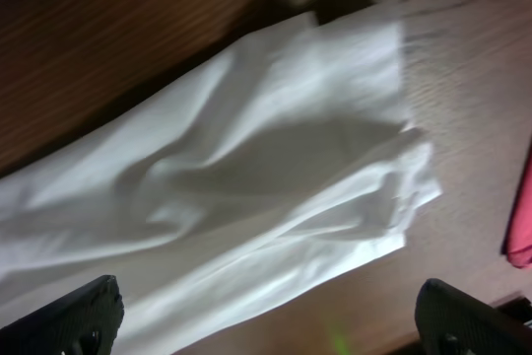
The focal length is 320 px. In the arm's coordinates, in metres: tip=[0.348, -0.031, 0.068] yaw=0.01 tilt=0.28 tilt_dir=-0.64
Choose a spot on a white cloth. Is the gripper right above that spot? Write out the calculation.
White cloth: at (250, 185)
Where the gripper would land: (236, 166)
Error right in the picture ≈ 0.006 m
Error up in the picture ≈ -0.009 m
Picture right, in the arm's axes = (cos(yaw), sin(yaw)) = (cos(0.01), sin(0.01)) = (1.000, 0.010)
Picture up, in the arm's axes = (-sin(yaw), cos(yaw)) = (-0.010, 1.000)
Move = error right * picture right + error up * picture up = 0.006 * (1.000, 0.010) + (-0.009) * (-0.010, 1.000) = (0.006, -0.009) m
New position = tip + move = (0.348, -0.031) + (0.006, -0.009) = (0.354, -0.040) m
Distance to move = sqrt(0.006^2 + (-0.009)^2) = 0.011 m
Lined up (within 0.02 m)? 0.011 < 0.02, so yes
